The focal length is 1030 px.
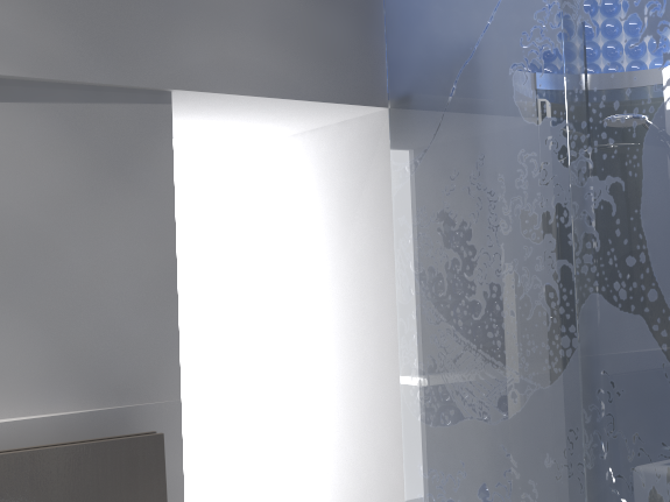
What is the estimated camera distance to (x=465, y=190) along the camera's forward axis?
3.81m

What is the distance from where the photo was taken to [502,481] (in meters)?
3.67

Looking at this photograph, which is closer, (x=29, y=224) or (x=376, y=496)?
(x=29, y=224)

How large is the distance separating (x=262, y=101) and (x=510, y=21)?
102cm

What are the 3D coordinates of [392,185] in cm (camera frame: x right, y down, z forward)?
(23, -27, 420)

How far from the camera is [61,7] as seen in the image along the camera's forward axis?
3.48 m

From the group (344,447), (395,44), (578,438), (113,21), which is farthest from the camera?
(344,447)

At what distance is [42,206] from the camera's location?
136 inches

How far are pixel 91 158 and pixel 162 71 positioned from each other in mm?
406

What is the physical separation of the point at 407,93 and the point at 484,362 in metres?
1.12

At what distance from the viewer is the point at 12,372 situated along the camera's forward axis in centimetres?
339

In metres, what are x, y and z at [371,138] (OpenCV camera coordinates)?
(0.15, -0.48, 4.36)

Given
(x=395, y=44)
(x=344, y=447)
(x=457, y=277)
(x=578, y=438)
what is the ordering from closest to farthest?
(x=578, y=438) → (x=457, y=277) → (x=395, y=44) → (x=344, y=447)

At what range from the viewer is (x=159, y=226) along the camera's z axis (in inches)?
145

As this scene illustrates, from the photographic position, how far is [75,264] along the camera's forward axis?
3513 mm

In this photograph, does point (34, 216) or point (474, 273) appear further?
point (474, 273)

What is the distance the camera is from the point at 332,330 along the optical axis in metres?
4.64

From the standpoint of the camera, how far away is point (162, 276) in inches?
145

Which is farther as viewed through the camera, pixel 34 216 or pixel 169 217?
pixel 169 217

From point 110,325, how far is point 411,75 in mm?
1518

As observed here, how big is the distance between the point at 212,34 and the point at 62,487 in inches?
65.6

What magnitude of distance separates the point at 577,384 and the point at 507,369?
13.3 inches

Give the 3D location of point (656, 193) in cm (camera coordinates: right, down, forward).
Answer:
(96, -17, 303)
